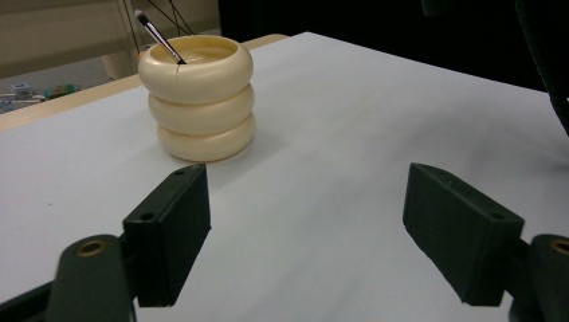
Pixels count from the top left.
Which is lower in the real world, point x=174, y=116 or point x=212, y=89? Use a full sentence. Of point x=174, y=116 and point x=212, y=89, point x=174, y=116 is lower.
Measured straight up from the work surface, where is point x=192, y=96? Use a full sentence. Relative to the work surface, the height of point x=192, y=96 is 0.077 m.
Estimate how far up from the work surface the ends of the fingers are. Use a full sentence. The tool tip's height over the work surface is 0.113 m.
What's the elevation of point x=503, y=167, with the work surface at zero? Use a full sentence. Measured up from the work surface, point x=503, y=167 is at 0.000 m.
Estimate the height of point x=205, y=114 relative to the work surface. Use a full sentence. Measured up from the work surface, point x=205, y=114 is at 0.059 m.
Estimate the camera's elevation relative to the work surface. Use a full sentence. The lens's height over the work surface is 0.191 m.
